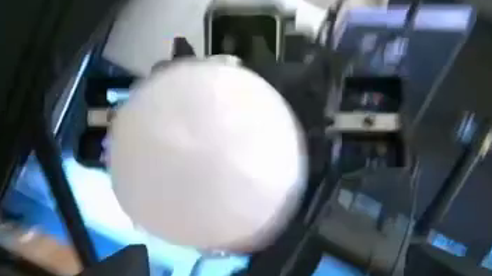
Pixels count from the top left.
<question>Robot self-check: advance 0.13 metres in gripper direction; still short of the white globe?</question>
<answer>No</answer>
<question>Which way is the white globe, left or right of the gripper jaws?</question>
<answer>left</answer>
<question>Based on the hand-eye camera, up or down to aim at the white globe?</question>
<answer>up</answer>
